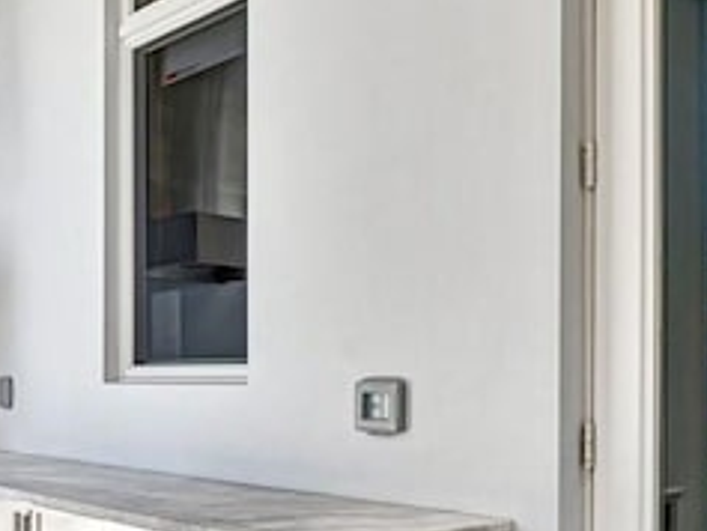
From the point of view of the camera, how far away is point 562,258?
2.22 meters

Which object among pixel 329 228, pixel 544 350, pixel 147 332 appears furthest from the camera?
pixel 147 332

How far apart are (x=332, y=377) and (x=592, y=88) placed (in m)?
0.92

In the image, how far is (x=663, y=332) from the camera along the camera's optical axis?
2.21m

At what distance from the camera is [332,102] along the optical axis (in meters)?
2.70

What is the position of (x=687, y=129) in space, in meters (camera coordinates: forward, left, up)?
(2.25, -0.67, 0.27)

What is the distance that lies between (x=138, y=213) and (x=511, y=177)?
1635mm

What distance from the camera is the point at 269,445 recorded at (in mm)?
2759

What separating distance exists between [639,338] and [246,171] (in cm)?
135

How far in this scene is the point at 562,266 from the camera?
2217mm

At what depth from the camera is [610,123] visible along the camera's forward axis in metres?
2.29

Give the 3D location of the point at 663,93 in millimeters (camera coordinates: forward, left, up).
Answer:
(2256, -624, 344)

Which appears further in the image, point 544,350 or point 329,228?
point 329,228

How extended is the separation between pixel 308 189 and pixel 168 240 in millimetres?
864

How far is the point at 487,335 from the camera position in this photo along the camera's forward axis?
2307 mm

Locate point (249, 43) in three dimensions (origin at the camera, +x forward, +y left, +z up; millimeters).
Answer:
(2992, 324, 650)

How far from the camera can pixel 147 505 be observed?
2322 millimetres

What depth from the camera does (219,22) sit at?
3.30 meters

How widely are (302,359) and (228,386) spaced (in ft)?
1.14

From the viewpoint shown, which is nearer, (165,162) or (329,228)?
(329,228)

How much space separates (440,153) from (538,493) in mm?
827

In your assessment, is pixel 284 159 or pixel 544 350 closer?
pixel 544 350

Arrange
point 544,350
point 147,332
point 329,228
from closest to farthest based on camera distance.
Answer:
1. point 544,350
2. point 329,228
3. point 147,332
